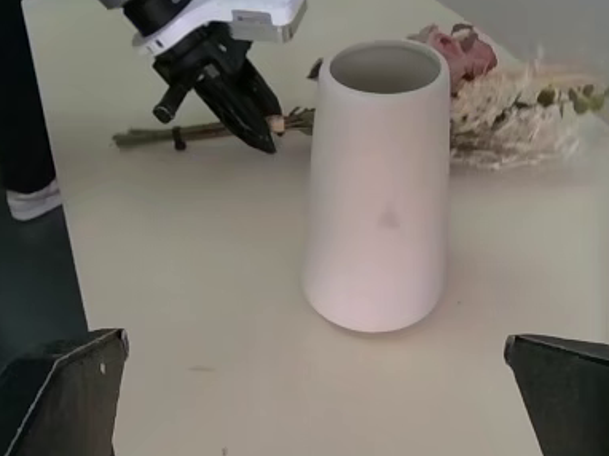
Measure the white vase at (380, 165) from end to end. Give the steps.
Physical size ~ 14.5 cm
Endpoints: (370, 330), (389, 42)
Size in the image = sqrt((389 - 370)**2 + (330 - 42)**2) = 289 px
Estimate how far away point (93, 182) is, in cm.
47.0
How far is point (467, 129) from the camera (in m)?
0.42
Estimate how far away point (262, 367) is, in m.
0.34
